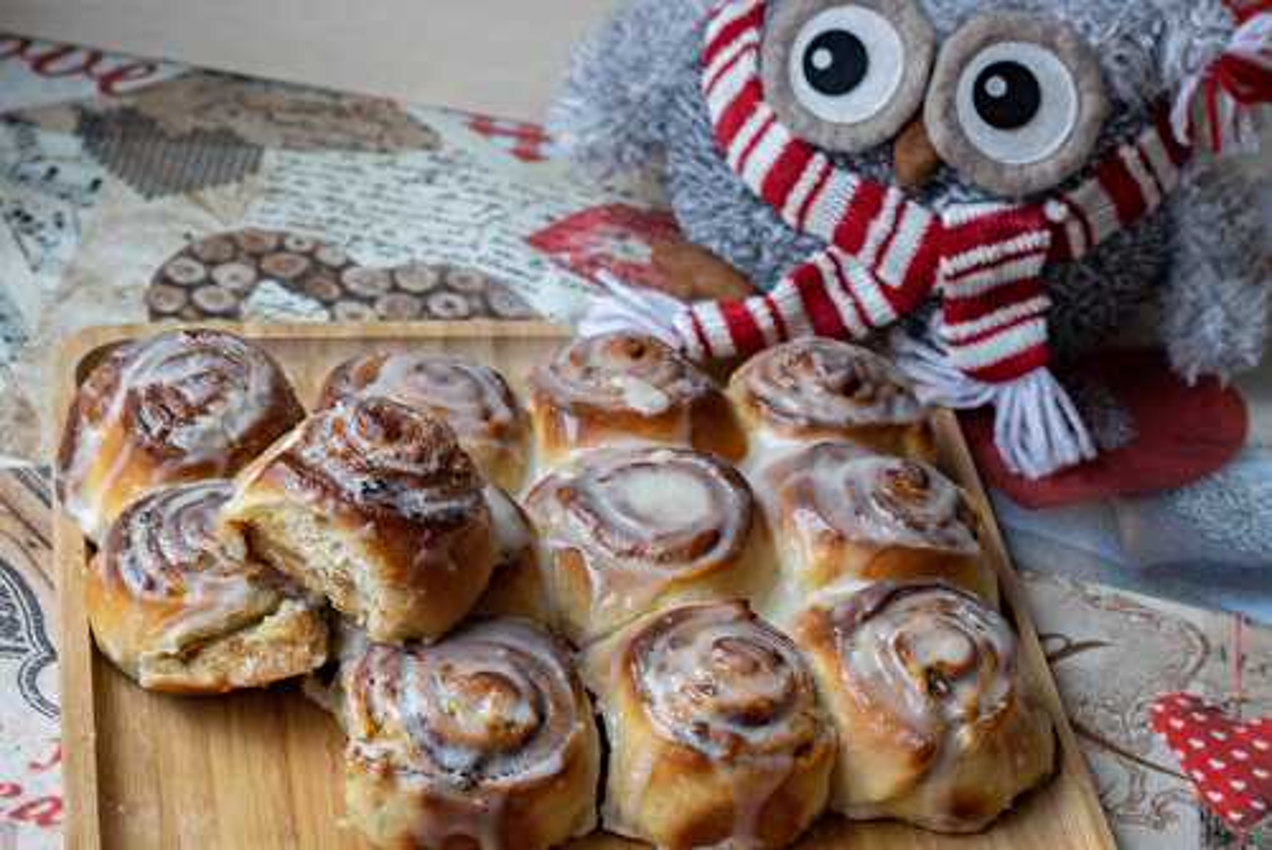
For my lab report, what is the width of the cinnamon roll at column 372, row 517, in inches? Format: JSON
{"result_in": 2.9}
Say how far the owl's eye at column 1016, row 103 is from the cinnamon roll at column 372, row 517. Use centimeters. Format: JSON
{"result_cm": 28.3}
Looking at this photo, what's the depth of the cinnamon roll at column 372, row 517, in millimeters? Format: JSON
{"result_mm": 820}
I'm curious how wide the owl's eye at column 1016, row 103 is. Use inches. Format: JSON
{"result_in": 2.3}
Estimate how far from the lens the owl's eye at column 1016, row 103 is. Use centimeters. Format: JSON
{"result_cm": 97.1}
